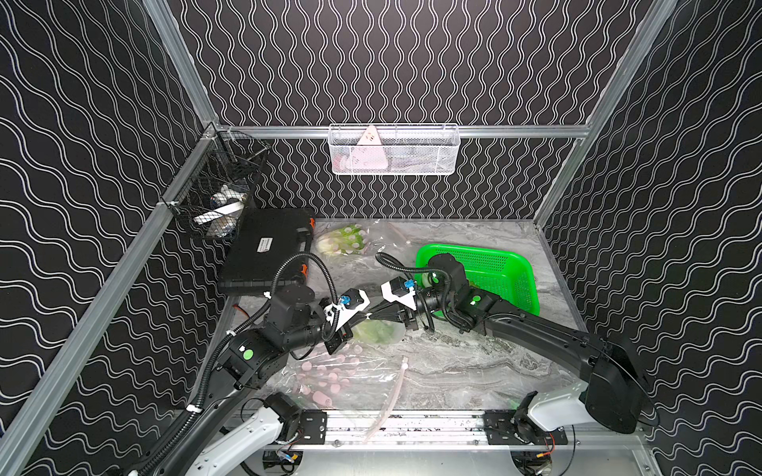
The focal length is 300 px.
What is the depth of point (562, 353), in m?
0.467
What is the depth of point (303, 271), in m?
0.999
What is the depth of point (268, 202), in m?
1.210
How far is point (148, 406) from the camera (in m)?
0.690
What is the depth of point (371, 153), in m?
0.881
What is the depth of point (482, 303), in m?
0.585
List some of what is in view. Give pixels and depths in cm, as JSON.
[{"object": "white items in black basket", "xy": [227, 204], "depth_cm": 76.7}, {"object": "pink triangular card", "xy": [369, 153], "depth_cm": 88.2}]
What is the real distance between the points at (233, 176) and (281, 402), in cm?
68.8
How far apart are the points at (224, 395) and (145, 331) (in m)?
0.400
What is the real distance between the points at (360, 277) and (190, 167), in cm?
60.3
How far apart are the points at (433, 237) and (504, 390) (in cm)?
58.4
